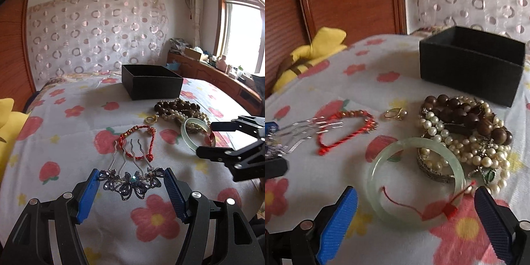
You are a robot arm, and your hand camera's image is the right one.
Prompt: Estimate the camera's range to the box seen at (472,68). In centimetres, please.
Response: Approximately 18.0 centimetres

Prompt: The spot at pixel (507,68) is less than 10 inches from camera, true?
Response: Yes

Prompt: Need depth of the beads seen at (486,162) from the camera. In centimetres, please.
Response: Approximately 12.0 centimetres

